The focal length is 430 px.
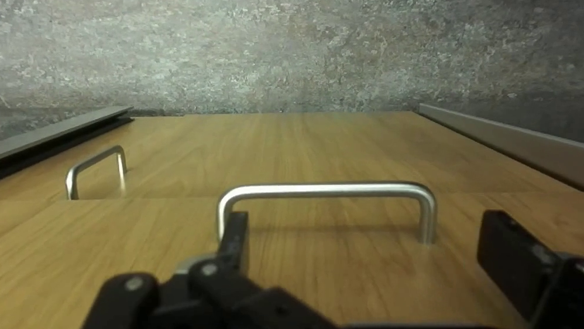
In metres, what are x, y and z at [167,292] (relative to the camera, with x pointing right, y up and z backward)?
(-0.033, -0.034, -0.113)

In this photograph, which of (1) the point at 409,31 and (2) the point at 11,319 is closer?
(2) the point at 11,319

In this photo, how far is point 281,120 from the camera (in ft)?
2.504

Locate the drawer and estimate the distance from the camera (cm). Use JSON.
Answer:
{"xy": [346, 280], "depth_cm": 18.6}

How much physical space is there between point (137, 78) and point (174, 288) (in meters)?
0.911

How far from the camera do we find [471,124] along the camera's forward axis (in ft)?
2.006

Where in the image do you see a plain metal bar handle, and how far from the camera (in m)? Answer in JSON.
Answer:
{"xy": [324, 190], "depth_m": 0.214}

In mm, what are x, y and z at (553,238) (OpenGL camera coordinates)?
(136, -39, -227)

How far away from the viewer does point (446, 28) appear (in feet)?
3.040

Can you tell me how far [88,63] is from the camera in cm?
93.0

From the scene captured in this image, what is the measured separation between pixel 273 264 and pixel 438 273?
7.4 centimetres

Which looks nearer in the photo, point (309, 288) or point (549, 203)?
point (309, 288)

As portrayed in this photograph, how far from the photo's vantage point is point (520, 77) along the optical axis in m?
0.955

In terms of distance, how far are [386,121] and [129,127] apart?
439mm

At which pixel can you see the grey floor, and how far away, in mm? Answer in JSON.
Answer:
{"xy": [278, 48], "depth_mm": 932}

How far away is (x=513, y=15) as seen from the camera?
3.022 ft

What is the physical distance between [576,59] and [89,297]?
1.074 meters

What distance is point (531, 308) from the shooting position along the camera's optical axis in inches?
5.11

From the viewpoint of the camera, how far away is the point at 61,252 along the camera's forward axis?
0.215m

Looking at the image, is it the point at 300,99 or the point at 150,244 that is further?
the point at 300,99
